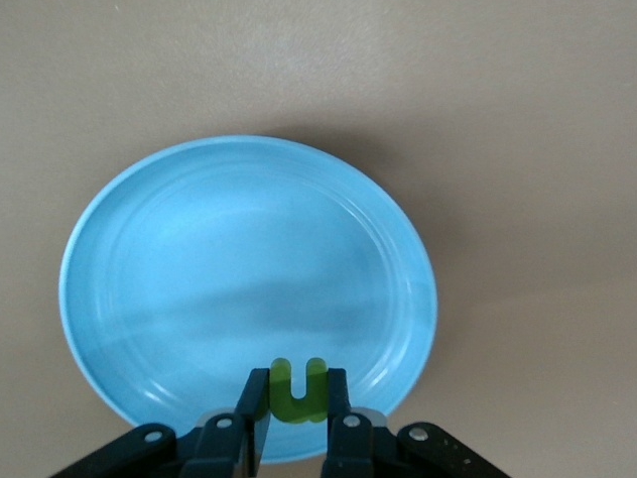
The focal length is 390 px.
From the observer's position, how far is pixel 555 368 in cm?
25.4

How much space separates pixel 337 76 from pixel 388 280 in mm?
110

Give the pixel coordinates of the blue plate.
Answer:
(239, 280)

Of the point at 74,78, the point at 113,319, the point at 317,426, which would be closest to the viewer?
the point at 74,78

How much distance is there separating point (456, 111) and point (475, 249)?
0.079 metres

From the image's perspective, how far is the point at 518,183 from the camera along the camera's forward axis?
213 millimetres

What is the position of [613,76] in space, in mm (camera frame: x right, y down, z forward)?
(150, -83, 197)

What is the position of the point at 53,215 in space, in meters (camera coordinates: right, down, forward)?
(-0.141, -0.013, 0.208)

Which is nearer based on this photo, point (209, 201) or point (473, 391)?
point (209, 201)

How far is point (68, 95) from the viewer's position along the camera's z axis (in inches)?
7.47

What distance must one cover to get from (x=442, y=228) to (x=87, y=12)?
0.205 metres

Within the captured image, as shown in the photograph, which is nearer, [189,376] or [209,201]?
[209,201]

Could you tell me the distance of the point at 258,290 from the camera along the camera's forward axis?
221 millimetres

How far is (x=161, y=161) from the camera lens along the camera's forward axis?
18.1 centimetres

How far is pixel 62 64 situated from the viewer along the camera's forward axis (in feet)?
0.608

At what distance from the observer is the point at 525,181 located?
0.698ft

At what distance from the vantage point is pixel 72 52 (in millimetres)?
184

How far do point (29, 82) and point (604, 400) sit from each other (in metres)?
0.391
